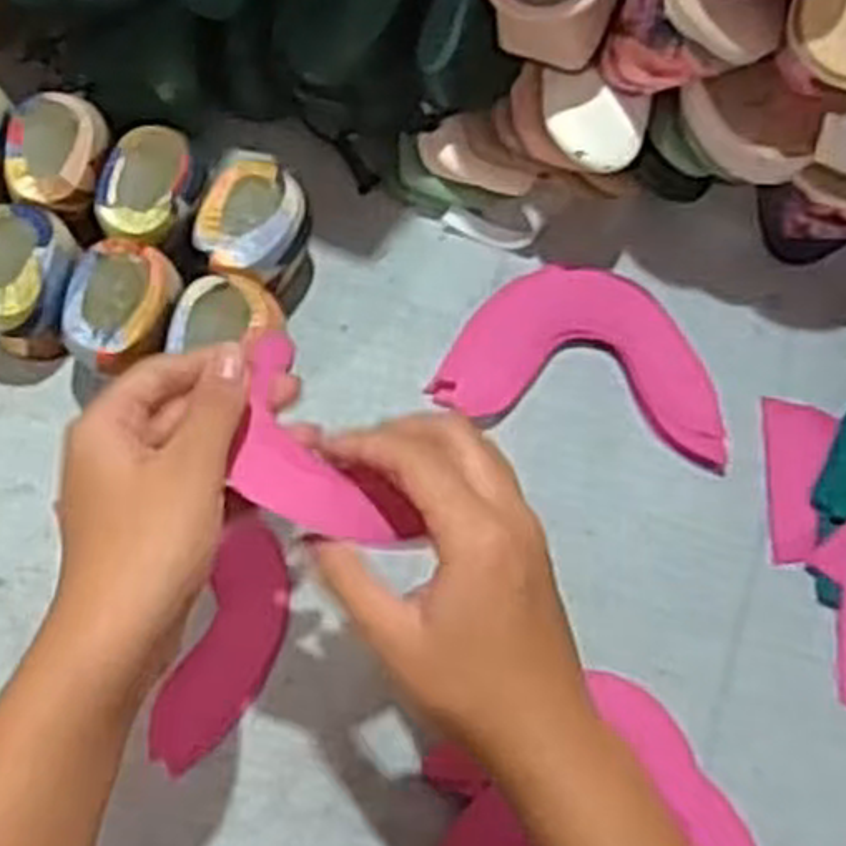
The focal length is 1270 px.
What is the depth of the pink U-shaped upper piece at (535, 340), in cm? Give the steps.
Edges: (427, 385), (727, 444)
Physical span ≈ 15.4 cm
Apparent span = √((727 − 427)² + (444 − 385)²) = 306 px
Depth = focal length × physical span / apparent span = 1270 × 15.4 / 306 = 63.9 cm
